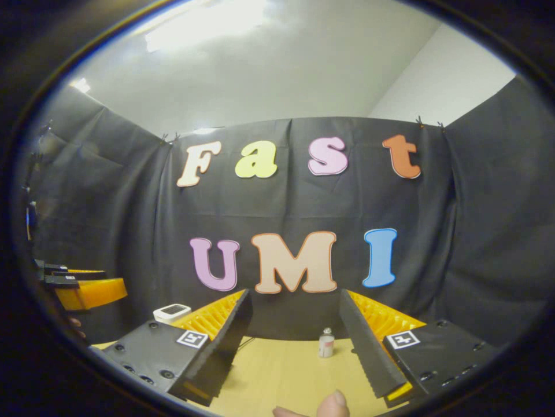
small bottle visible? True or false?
True
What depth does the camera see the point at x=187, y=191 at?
0.895 m
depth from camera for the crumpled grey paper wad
Not in view
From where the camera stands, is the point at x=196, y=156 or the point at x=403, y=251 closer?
The point at x=403, y=251
